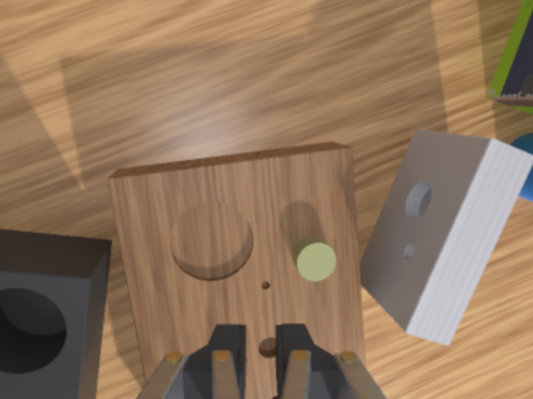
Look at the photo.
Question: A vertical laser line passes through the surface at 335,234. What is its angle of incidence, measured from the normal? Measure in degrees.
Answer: 0

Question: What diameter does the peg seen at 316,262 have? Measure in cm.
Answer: 1.9

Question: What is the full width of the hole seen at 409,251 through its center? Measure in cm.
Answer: 0.8

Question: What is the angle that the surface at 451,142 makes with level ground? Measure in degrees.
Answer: 90

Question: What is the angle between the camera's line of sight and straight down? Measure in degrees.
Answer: 16

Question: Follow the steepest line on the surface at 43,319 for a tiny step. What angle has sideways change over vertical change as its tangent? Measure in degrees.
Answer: 90

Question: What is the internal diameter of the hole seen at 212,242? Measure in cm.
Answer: 3.9

